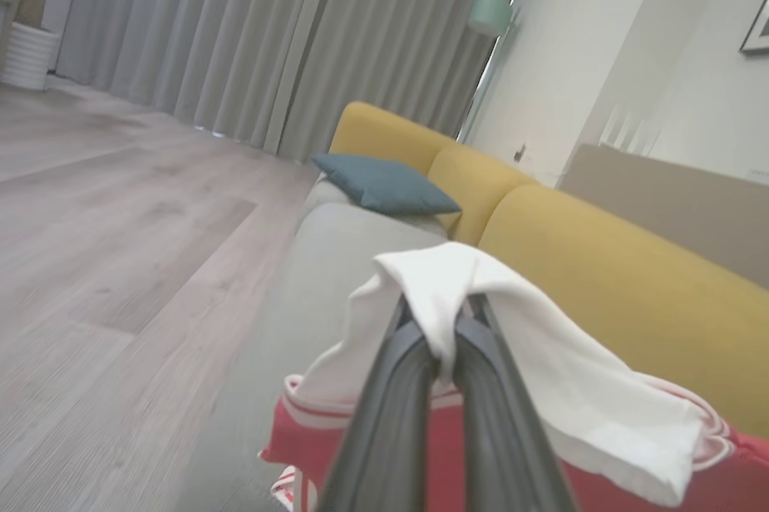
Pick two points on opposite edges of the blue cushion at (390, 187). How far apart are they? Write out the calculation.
Actual size ~ 61.7 cm
Endpoints: (315, 164), (461, 210)
Size in pixels = sqrt((461 - 315)**2 + (210 - 164)**2) = 153 px
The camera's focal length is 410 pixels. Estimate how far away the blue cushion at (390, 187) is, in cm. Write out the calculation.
Distance from the camera = focal length * actual size / size in pixels = 410 * 61.7 / 153 = 165.3 cm
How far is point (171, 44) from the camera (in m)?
2.92
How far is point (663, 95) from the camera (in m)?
1.71
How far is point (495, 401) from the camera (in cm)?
6.5
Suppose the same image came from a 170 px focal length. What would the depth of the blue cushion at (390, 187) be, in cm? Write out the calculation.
Distance from the camera = focal length * actual size / size in pixels = 170 * 61.7 / 153 = 68.6 cm
